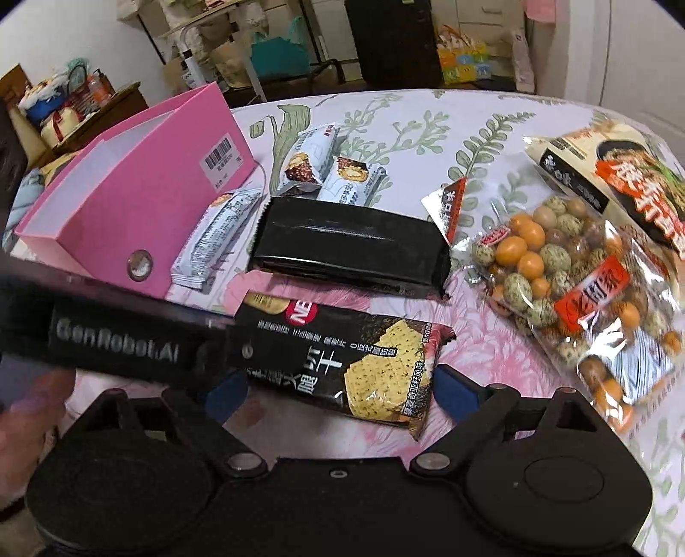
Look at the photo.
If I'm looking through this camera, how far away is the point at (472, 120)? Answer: 0.274 metres
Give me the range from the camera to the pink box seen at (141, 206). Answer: 0.209 metres
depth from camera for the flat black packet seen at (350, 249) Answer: 0.184 metres
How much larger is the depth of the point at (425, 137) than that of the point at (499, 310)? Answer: 0.108 metres
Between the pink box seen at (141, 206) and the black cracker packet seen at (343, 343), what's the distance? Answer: 0.189 metres
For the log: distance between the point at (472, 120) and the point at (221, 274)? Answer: 0.287 metres
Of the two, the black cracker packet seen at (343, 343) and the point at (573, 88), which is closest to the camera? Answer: the black cracker packet seen at (343, 343)
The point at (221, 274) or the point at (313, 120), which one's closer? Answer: the point at (221, 274)
